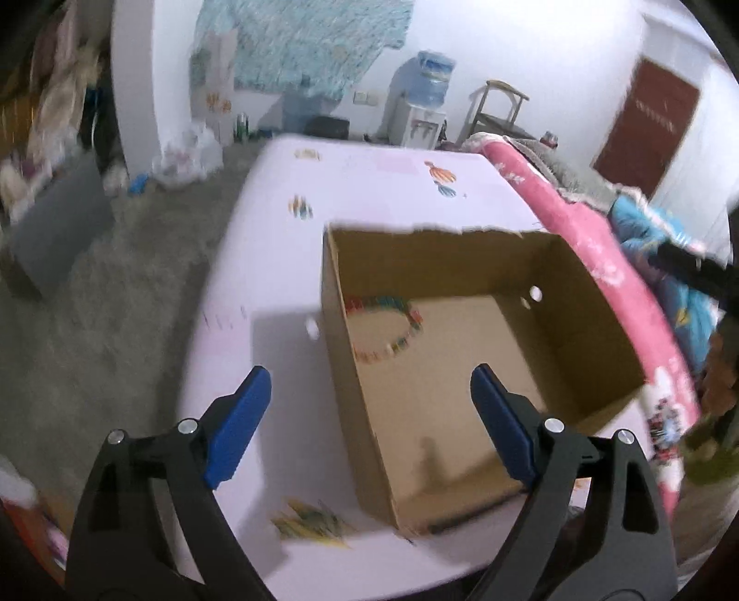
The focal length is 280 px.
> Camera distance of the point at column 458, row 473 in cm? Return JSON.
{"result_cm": 21.9}
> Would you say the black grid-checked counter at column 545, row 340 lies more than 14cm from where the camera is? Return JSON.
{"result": null}
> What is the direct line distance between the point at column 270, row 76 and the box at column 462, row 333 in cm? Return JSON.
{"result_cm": 188.1}
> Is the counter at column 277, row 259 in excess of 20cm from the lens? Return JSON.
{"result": true}
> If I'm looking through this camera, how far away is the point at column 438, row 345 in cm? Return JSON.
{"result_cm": 30.4}
